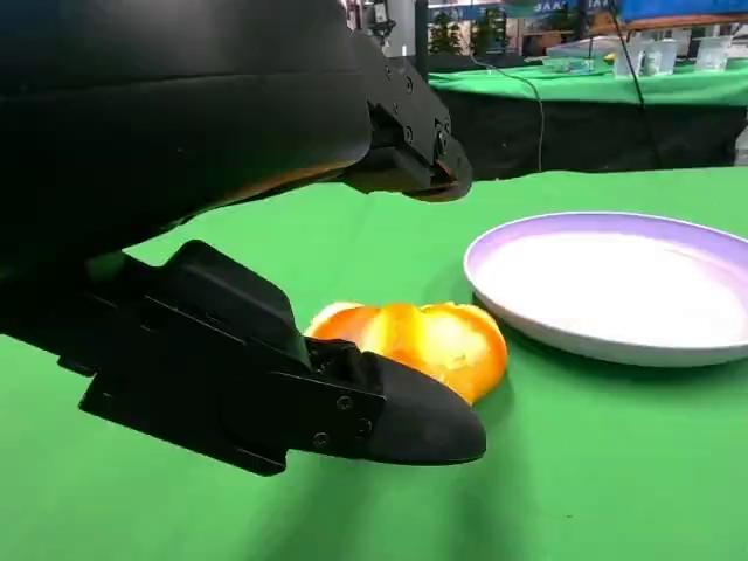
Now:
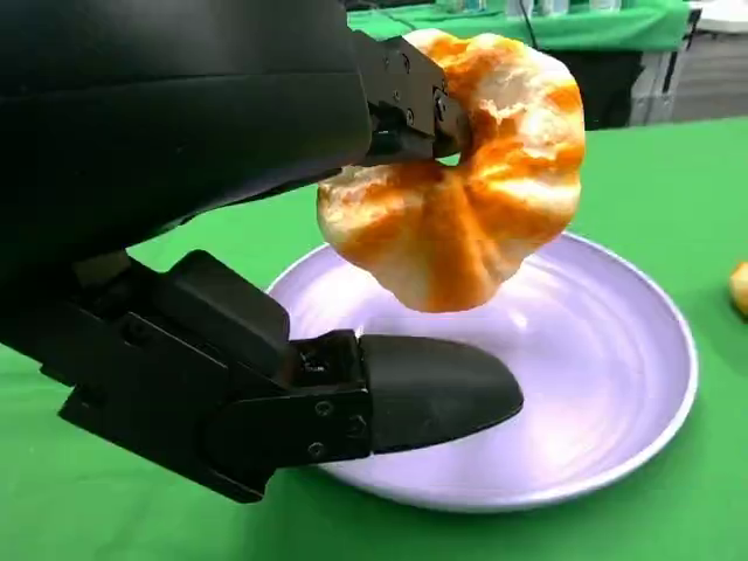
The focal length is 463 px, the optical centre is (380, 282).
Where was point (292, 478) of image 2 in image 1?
[514, 354]
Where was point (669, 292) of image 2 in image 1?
out of view
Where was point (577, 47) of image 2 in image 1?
[681, 102]
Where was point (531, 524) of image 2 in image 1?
[695, 384]
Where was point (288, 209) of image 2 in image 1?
[447, 213]
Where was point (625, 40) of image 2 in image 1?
[729, 97]
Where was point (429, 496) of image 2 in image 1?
[632, 343]
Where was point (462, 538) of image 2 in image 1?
[645, 387]
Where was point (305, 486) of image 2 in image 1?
[524, 358]
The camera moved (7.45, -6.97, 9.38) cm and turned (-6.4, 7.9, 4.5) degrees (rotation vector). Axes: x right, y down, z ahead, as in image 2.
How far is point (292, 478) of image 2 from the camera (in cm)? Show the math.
In image 1: (514, 354)
Lens distortion: small
Without the rotation = (514, 354) rotated by (6.4, -7.9, -4.5) degrees = (449, 293)
Disparity in y = 293 - 478 = -185 px
Pixels from centre = 293 - 282 = 11 px
Depth = (focal length * move down - pixels from centre * move ahead) / disparity = (463 * (-6.97) - 11 * 9.38) / (-185) = (-3227.11 - 103.18) / (-185) = -3330.29 / (-185) = 18.0 cm
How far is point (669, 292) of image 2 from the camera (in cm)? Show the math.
In image 1: out of view, so can't triangulate
Depth by eye ~ 25.5 cm
